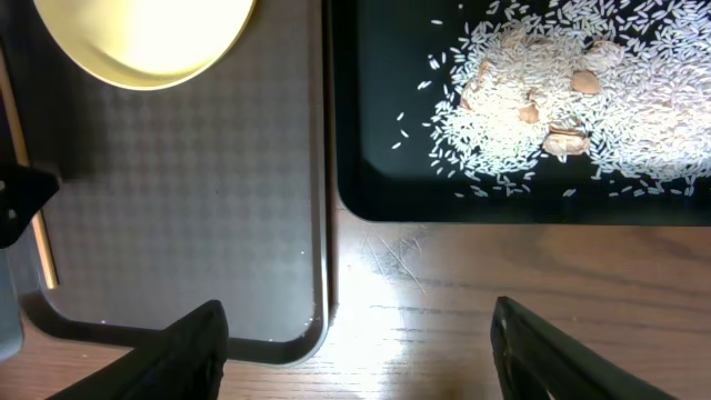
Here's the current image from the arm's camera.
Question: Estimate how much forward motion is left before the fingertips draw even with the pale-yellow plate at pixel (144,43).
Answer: The approach-axis offset between the TCP and the pale-yellow plate at pixel (144,43) is 22.7 cm.

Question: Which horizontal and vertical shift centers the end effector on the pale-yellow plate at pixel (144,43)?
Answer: The gripper is lined up with the pale-yellow plate at pixel (144,43) once it moves 16.1 cm left and 6.5 cm up.

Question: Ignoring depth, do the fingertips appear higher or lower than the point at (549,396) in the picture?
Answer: In the picture, the fingertips appear higher than the point at (549,396).

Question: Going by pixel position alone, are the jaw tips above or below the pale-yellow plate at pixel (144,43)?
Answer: In the image, the jaw tips are below the pale-yellow plate at pixel (144,43).

